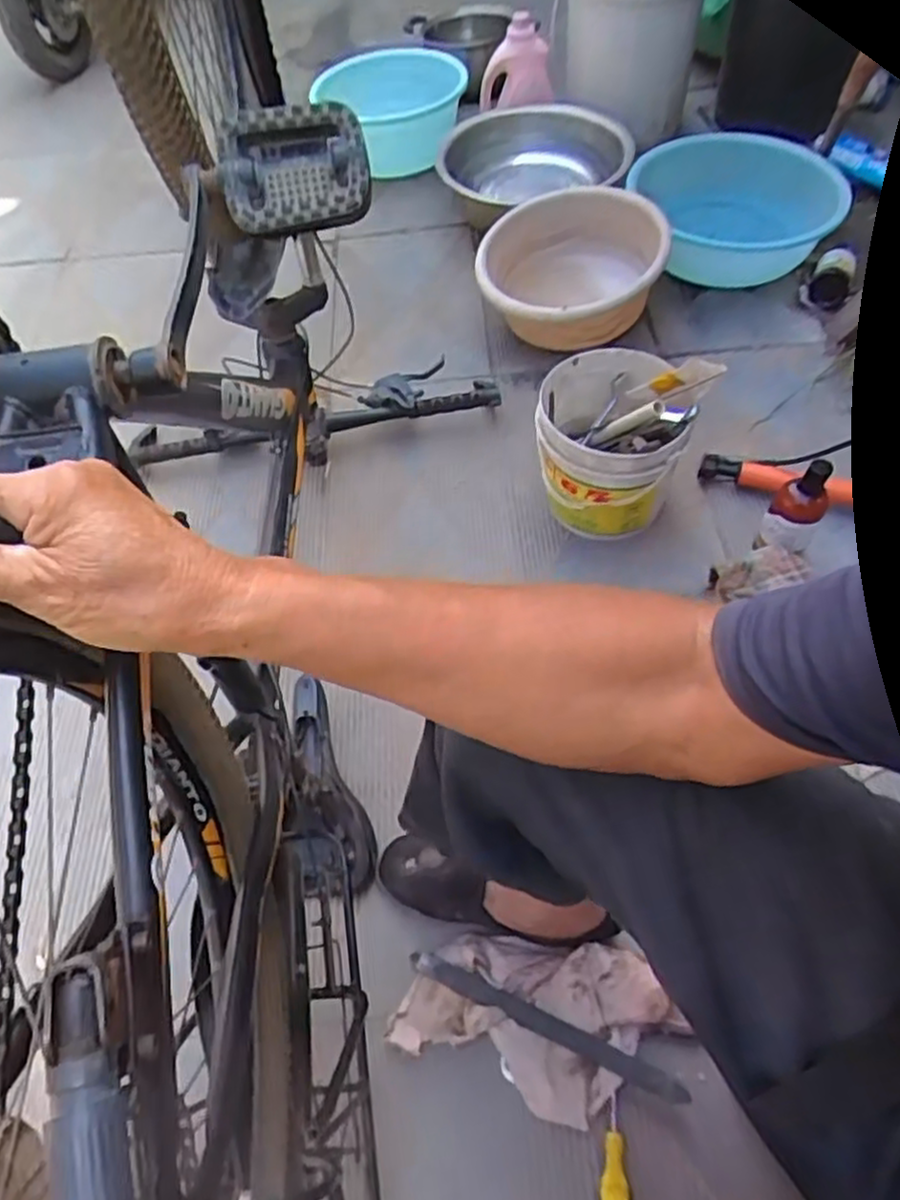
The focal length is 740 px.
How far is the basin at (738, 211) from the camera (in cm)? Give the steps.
Edges: (626, 187), (851, 187)
True span ≈ 42.2 cm
Span in pixels = 851 - 626 = 225 px
Distance = focal length * true span / span in pixels = 740 * 42.2 / 225 = 138.8 cm
